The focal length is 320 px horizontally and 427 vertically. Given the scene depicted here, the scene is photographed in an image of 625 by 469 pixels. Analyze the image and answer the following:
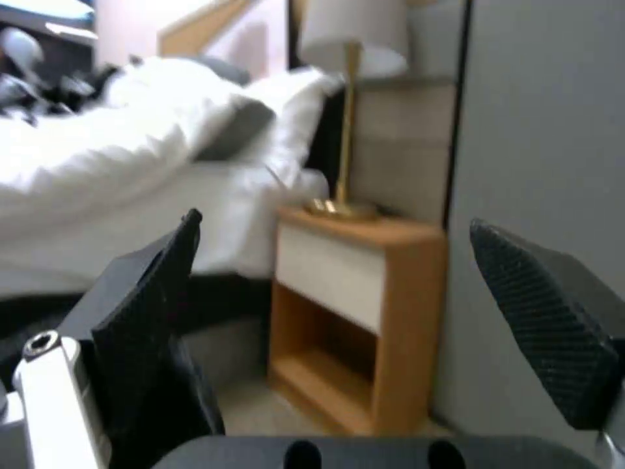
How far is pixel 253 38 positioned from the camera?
4.260ft

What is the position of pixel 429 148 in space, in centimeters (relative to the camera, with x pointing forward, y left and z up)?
(88.6, -32.7, 18.4)

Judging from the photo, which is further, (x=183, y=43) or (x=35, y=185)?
(x=183, y=43)

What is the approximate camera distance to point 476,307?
2.652 ft

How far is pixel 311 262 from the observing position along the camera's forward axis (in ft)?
2.684

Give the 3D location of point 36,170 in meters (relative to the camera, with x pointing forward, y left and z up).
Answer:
(0.521, 0.459, 0.082)

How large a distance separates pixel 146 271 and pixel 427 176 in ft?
2.935

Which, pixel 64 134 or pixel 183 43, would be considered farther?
pixel 183 43

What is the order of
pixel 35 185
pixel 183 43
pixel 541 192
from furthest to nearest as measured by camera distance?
pixel 183 43 > pixel 541 192 > pixel 35 185

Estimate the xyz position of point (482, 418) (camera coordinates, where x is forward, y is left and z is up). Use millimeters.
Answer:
(804, -435, -351)

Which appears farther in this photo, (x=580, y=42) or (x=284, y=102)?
(x=284, y=102)

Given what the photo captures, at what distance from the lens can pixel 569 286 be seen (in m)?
0.080

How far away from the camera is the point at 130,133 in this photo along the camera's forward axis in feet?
2.089

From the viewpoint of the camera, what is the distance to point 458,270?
0.839 meters

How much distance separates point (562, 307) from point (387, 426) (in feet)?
2.444

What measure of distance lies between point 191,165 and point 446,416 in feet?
2.748

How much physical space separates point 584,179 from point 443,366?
47.0 centimetres

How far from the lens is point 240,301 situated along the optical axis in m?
0.926

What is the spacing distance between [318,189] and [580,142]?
661mm

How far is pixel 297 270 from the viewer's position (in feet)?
2.810

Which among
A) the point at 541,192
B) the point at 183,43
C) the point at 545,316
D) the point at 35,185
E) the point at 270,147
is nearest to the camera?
the point at 545,316

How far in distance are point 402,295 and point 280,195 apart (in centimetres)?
39.7

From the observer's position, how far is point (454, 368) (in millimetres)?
853
